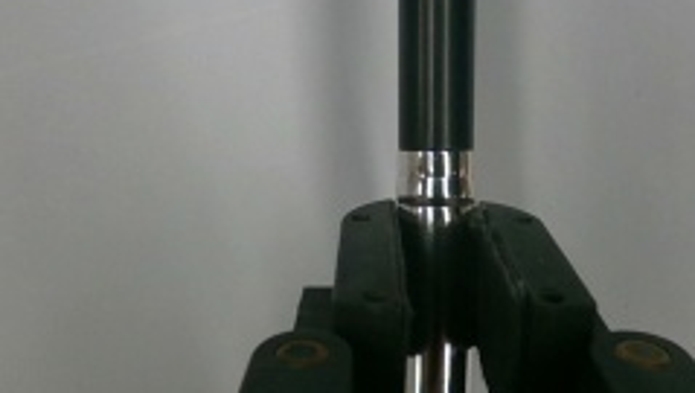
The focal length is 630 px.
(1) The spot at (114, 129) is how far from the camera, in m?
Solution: Approximately 0.140 metres.
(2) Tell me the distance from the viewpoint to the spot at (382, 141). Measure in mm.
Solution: It's about 138 millimetres away.
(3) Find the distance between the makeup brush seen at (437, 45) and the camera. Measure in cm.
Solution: 8.4 centimetres or so.
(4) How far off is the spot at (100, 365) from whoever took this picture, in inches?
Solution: Somewhere near 5.9 inches.
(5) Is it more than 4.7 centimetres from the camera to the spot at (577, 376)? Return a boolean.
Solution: true
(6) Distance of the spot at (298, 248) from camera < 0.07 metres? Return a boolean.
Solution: false
